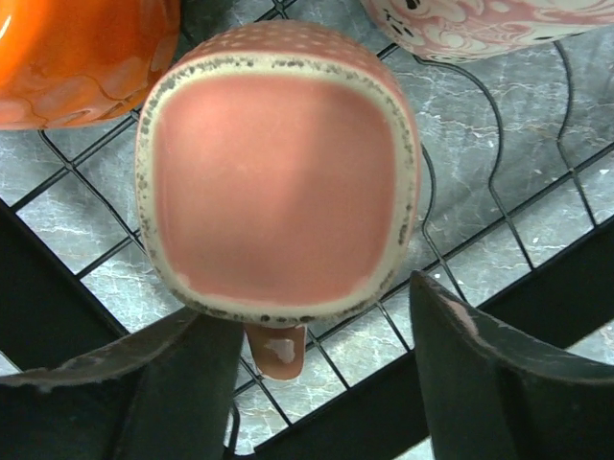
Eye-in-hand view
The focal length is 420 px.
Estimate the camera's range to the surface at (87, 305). 7.2 inches
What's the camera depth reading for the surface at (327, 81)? 2.7 inches
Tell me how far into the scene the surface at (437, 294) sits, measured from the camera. 4.5 inches
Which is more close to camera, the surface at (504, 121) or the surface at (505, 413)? The surface at (505, 413)
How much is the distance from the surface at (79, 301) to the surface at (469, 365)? 6.5 inches
